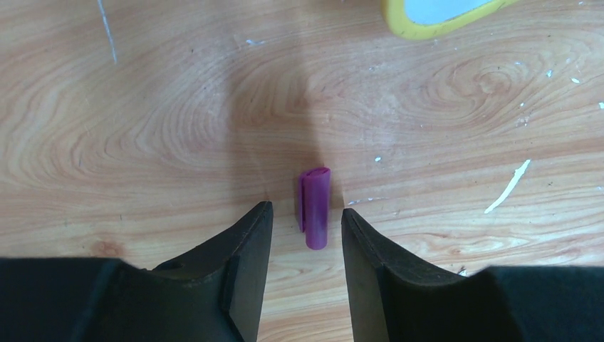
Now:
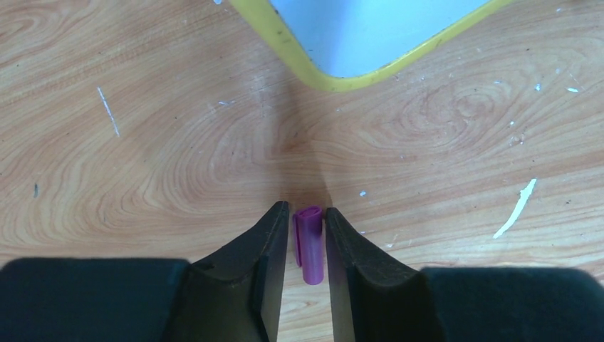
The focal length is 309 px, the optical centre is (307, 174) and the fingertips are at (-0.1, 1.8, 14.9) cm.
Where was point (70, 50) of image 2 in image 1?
out of view
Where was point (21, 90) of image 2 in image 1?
out of view
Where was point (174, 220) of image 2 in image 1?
[169, 171]
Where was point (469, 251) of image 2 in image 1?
[462, 224]
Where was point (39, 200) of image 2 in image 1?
out of view
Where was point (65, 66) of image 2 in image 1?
out of view
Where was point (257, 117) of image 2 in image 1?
[286, 64]
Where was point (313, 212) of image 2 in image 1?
[321, 172]
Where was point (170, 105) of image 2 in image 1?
[188, 35]
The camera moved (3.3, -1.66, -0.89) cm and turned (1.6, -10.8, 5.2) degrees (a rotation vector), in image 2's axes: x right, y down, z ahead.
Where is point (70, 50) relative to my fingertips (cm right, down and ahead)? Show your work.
Match in image 1: out of view, so can't triangulate
Depth ≈ 13.0 cm
Right of the camera ≈ -10.2 cm
Down from the camera ≈ -5.3 cm
Offset = (right, down, depth) - fingertips = (-10.2, -5.3, 13.0) - (-0.1, 1.8, 14.9) = (-10.1, -7.1, -1.9) cm
Between the fingers? no
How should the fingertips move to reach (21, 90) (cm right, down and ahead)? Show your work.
Match in image 1: out of view, so can't triangulate
Depth ≈ 13.8 cm
Right of the camera ≈ -13.0 cm
Down from the camera ≈ -3.8 cm
Offset = (right, down, depth) - fingertips = (-13.0, -3.8, 13.8) - (-0.1, 1.8, 14.9) = (-12.9, -5.6, -1.1) cm
Between the fingers? no
